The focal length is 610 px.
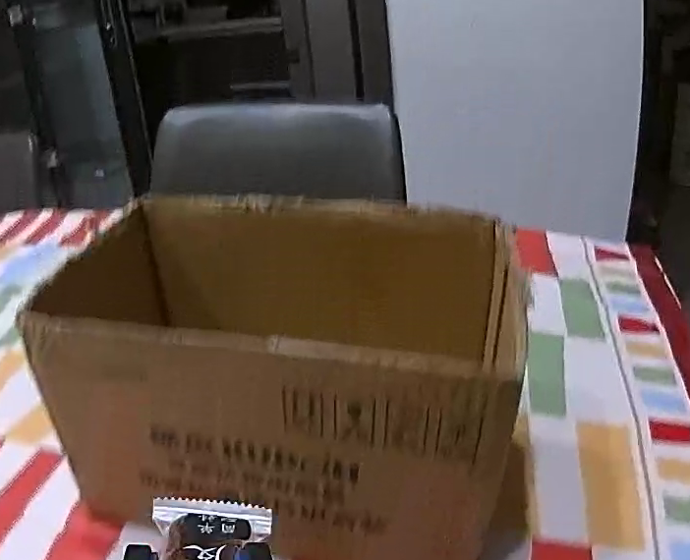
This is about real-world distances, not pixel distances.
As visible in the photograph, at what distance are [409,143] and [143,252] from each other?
117.1 centimetres

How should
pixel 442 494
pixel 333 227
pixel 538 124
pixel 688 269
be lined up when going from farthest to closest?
pixel 688 269, pixel 538 124, pixel 333 227, pixel 442 494

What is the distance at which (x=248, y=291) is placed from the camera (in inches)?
15.76

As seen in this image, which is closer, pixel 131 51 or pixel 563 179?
pixel 563 179

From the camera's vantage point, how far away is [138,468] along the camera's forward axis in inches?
11.57

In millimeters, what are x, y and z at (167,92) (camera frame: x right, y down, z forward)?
(-1056, -1224, 3633)

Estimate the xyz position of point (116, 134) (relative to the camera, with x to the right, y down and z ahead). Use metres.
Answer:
(-0.743, -0.519, 1.924)

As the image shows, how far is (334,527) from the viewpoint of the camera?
28.2 centimetres

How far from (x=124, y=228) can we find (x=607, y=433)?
36.3 centimetres

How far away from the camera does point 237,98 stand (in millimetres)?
3576

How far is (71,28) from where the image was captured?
1711 millimetres

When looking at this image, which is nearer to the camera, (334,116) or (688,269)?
(334,116)

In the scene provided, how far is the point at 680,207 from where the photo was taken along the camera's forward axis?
2.898 m

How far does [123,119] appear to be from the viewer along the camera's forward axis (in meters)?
1.693

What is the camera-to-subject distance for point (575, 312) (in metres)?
0.551

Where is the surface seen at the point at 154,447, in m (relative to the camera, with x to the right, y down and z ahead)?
(-0.093, 0.083, 0.282)

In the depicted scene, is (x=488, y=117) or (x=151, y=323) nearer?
(x=151, y=323)

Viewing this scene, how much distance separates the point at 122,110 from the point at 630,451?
1.668 meters

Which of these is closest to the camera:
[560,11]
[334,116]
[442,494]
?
[442,494]

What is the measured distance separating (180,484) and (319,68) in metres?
1.532

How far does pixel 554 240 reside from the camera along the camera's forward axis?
2.261 feet

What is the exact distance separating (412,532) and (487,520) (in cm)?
3.7

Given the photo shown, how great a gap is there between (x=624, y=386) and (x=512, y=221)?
3.608ft
